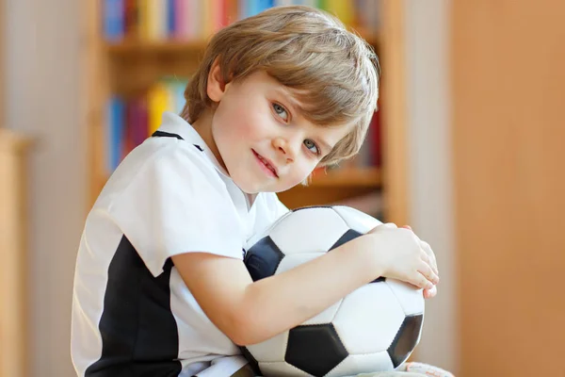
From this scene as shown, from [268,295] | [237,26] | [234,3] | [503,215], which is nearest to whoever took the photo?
[268,295]

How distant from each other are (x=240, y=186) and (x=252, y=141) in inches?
5.4

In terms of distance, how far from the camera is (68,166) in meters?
5.98

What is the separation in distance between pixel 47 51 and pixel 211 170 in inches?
162

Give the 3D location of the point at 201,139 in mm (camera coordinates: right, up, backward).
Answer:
(-128, 78, -2234)

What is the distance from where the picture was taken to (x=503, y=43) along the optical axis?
4.41 meters

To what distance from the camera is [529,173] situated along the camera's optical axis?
156 inches

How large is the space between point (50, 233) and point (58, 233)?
4cm

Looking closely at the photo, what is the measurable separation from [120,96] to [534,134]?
2.23 m

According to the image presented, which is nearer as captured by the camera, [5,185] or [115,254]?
[115,254]

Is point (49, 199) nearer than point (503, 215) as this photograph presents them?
No

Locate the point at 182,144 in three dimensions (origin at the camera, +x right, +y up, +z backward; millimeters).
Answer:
(-146, 64, -2049)

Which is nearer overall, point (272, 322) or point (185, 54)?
point (272, 322)

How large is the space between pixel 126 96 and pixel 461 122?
1.38 metres

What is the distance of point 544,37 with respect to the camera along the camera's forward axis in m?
3.71

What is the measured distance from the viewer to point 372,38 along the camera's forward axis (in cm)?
506

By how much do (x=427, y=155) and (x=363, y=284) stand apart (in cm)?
378

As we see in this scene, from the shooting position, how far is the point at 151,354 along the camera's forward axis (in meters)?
2.08

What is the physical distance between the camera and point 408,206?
523 centimetres

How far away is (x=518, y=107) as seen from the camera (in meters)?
4.12

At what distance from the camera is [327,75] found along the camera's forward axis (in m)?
2.11

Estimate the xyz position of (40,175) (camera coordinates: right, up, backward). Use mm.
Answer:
(-1030, 54, -5980)

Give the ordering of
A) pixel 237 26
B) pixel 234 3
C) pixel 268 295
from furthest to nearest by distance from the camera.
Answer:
pixel 234 3
pixel 237 26
pixel 268 295
